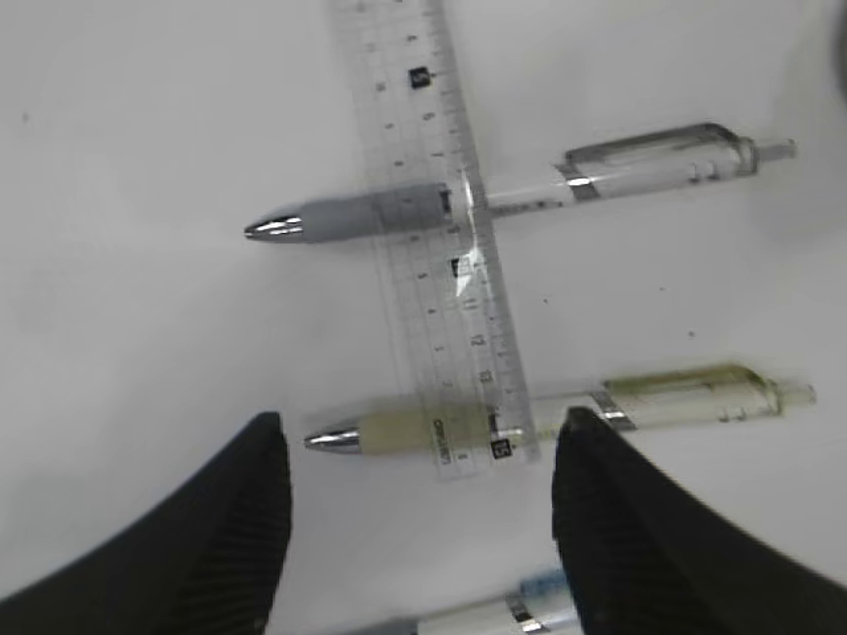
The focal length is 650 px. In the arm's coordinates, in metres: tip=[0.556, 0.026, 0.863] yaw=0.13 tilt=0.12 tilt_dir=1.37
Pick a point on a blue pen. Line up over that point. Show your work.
Blue pen: pixel (530, 611)
Where the gripper would land: (407, 313)
Error right in the image ≈ 0.038 m
Error up in the image ≈ -0.096 m
Image right, in the arm's axes = (cos(yaw), sin(yaw)) = (cos(0.13), sin(0.13)) = (0.992, 0.130)
Image up, in the arm's axes = (-sin(yaw), cos(yaw)) = (-0.130, 0.992)
Move = error right × image right + error up × image up = 0.038 × (0.992, 0.130) + (-0.096) × (-0.130, 0.992) = (0.050, -0.090) m
Goal = tip + move = (0.556, 0.026) + (0.050, -0.090) = (0.606, -0.064) m
Distance to move = √(0.050² + (-0.090)²) = 0.103 m
Lined up before moving (within 0.02 m)? 0.103 ≥ 0.02, so no
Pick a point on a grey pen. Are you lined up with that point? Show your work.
Grey pen: pixel (371, 213)
Where the gripper would land: (407, 313)
Error right in the image ≈ -0.010 m
Error up in the image ≈ 0.026 m
Image right, in the arm's axes = (cos(yaw), sin(yaw)) = (cos(0.13), sin(0.13)) = (0.992, 0.130)
Image up, in the arm's axes = (-sin(yaw), cos(yaw)) = (-0.130, 0.992)
Move = error right × image right + error up × image up = -0.010 × (0.992, 0.130) + 0.026 × (-0.130, 0.992) = (-0.013, 0.024) m
Goal = tip + move = (0.556, 0.026) + (-0.013, 0.024) = (0.543, 0.050) m
Distance to move = √((-0.013)² + 0.024²) = 0.027 m
Lined up (within 0.02 m)? 0.027 ≥ 0.02, so no
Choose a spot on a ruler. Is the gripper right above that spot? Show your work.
Ruler: pixel (424, 199)
Where the gripper would land: (407, 313)
Error right in the image ≈ 0.005 m
Error up in the image ≈ 0.031 m
Image right, in the arm's axes = (cos(yaw), sin(yaw)) = (cos(0.13), sin(0.13)) = (0.992, 0.130)
Image up, in the arm's axes = (-sin(yaw), cos(yaw)) = (-0.130, 0.992)
Move = error right × image right + error up × image up = 0.005 × (0.992, 0.130) + 0.031 × (-0.130, 0.992) = (0.001, 0.031) m
Goal = tip + move = (0.556, 0.026) + (0.001, 0.031) = (0.557, 0.057) m
Distance to move = √(0.001² + 0.031²) = 0.031 m
Lined up (within 0.02 m)? 0.031 ≥ 0.02, so no
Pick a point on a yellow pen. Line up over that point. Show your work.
Yellow pen: pixel (661, 393)
Where the gripper would land: (407, 313)
Error right in the image ≈ 0.074 m
Error up in the image ≈ -0.026 m
Image right, in the arm's axes = (cos(yaw), sin(yaw)) = (cos(0.13), sin(0.13)) = (0.992, 0.130)
Image up, in the arm's axes = (-sin(yaw), cos(yaw)) = (-0.130, 0.992)
Move = error right × image right + error up × image up = 0.074 × (0.992, 0.130) + (-0.026) × (-0.130, 0.992) = (0.077, -0.016) m
Goal = tip + move = (0.556, 0.026) + (0.077, -0.016) = (0.633, 0.010) m
Distance to move = √(0.077² + (-0.016)²) = 0.079 m
Lined up before moving (within 0.02 m)? 0.079 ≥ 0.02, so no
